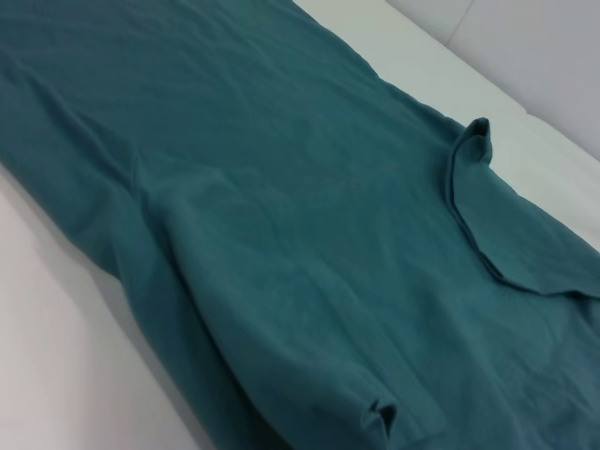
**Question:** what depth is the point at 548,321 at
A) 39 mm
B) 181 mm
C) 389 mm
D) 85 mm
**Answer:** C) 389 mm

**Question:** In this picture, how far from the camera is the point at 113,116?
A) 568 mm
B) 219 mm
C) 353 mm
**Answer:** C) 353 mm

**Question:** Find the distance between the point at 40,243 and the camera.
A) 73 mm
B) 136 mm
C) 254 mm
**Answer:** C) 254 mm

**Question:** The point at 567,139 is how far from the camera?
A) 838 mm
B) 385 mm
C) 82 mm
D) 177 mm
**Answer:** A) 838 mm

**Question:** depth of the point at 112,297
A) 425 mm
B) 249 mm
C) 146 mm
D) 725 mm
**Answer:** B) 249 mm

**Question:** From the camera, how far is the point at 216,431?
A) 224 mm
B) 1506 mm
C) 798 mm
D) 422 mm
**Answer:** A) 224 mm

